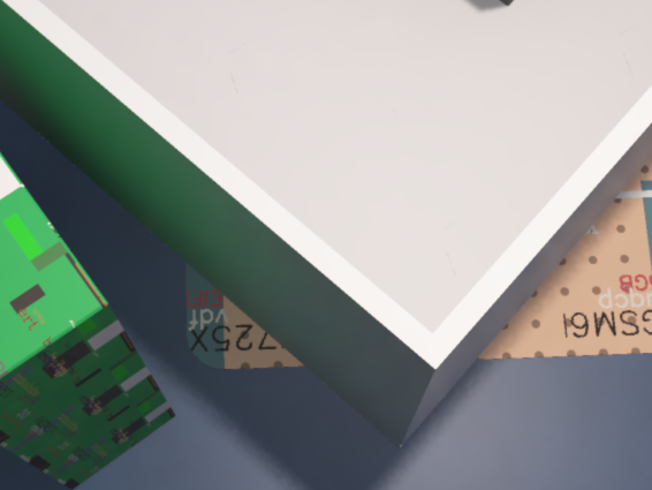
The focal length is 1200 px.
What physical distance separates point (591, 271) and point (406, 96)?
0.415 ft

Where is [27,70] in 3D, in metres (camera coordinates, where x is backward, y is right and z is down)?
(-0.495, -0.123, -0.071)

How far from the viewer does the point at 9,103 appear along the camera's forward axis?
23.17 inches

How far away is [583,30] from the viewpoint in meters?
0.615

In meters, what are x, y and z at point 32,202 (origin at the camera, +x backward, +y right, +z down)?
(-0.379, -0.092, -0.013)

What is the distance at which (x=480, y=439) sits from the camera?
552 millimetres

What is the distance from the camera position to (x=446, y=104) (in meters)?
0.601

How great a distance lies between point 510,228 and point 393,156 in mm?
68

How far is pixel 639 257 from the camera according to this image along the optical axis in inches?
22.82

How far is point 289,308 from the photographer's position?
0.483m

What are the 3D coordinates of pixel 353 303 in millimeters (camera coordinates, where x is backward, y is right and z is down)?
(-401, 9, 20)

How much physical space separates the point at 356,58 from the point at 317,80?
0.077ft

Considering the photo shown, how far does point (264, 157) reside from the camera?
591 millimetres

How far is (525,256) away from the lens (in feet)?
1.315

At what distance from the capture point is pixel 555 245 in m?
0.454
